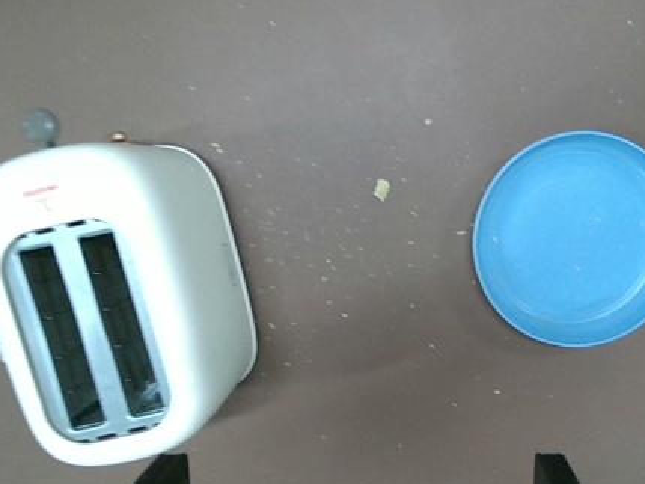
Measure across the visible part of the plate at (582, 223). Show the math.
Real span ~ 19.8 cm
Edge pixels: (580, 131), (580, 346)
Span in pixels = 346 - 131 = 215 px
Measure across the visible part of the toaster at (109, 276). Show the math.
Real span ~ 21.1 cm
Edge pixels: (83, 143), (145, 455)
Span in pixels = sqrt((145 - 83)**2 + (455 - 143)**2) = 318 px
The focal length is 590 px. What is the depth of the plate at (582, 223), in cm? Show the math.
Depth = focal length * real span / span in pixels = 590 * 19.8 / 215 = 54.3 cm
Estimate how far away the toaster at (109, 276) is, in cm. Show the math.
Depth = focal length * real span / span in pixels = 590 * 21.1 / 318 = 39.1 cm
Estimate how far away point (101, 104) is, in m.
0.527
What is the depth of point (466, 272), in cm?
55.4
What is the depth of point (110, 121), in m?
0.529
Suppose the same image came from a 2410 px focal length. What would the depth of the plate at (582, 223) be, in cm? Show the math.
Depth = focal length * real span / span in pixels = 2410 * 19.8 / 215 = 221.9 cm
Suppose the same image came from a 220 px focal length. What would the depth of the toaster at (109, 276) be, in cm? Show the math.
Depth = focal length * real span / span in pixels = 220 * 21.1 / 318 = 14.6 cm
